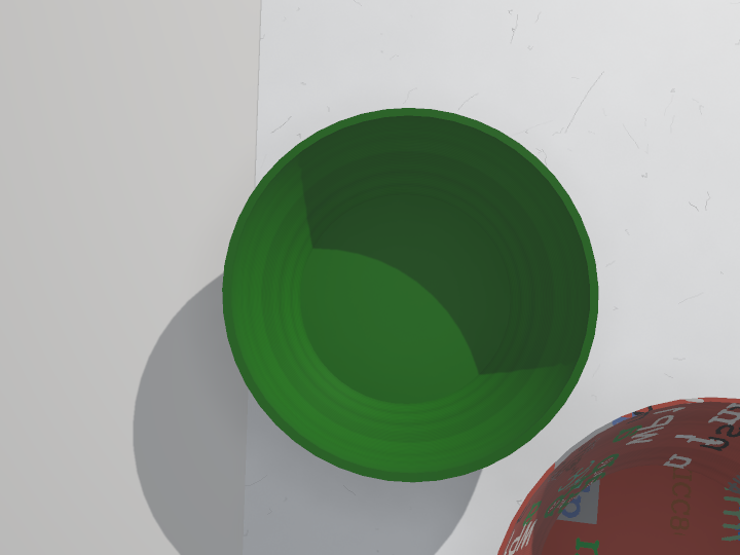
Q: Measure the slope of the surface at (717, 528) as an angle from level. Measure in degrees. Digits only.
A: 0
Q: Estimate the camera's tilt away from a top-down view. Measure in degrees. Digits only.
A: 7
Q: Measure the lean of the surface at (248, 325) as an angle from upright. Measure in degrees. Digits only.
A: 29
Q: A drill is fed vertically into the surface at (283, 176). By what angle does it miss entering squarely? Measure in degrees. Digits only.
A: 67
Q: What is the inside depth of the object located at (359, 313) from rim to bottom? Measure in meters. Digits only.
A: 0.034
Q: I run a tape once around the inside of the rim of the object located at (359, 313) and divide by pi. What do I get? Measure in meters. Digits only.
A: 0.133
